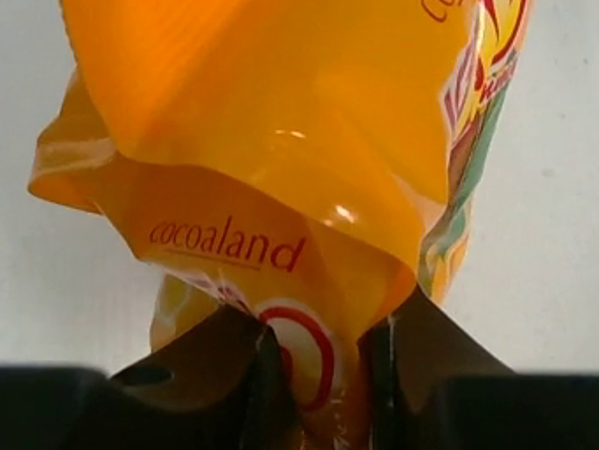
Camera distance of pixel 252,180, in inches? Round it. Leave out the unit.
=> 3
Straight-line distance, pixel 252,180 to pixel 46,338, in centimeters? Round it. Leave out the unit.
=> 22
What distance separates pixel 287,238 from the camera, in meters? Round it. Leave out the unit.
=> 0.09
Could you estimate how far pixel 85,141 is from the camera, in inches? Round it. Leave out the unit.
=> 4
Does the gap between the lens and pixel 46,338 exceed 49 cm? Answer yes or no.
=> No
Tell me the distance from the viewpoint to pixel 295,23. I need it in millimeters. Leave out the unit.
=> 98
